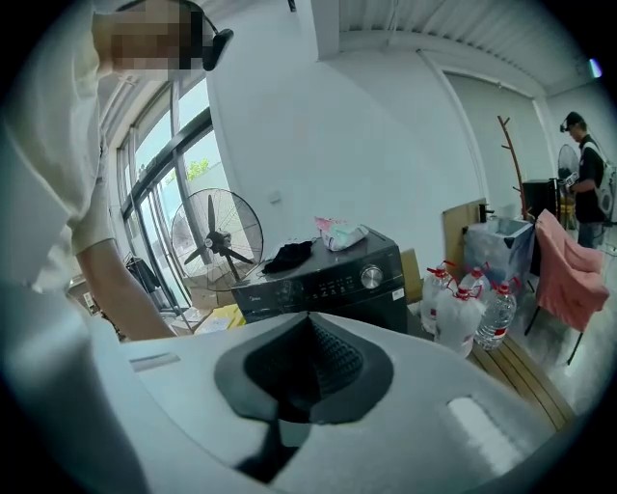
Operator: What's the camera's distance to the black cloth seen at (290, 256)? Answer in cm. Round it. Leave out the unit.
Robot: 59
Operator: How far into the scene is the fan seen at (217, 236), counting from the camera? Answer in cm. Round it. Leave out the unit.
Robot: 93
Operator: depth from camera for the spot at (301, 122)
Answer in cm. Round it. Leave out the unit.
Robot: 94
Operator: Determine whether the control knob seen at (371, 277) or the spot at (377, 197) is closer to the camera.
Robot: control knob seen at (371, 277)
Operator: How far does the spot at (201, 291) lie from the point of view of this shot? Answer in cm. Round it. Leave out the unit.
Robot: 121
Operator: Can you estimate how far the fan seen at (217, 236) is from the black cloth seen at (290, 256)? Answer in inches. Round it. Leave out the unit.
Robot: 27
